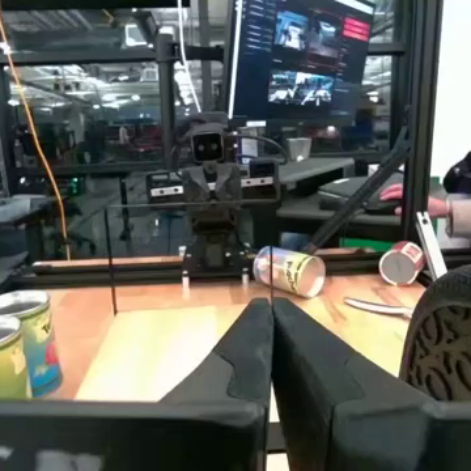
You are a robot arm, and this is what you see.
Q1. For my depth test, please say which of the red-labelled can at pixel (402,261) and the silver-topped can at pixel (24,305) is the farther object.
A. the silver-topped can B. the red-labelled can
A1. B. the red-labelled can

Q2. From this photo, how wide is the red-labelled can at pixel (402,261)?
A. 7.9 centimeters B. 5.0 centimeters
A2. A. 7.9 centimeters

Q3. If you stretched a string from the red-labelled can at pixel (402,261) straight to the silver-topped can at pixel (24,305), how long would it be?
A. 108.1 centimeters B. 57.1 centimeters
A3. B. 57.1 centimeters

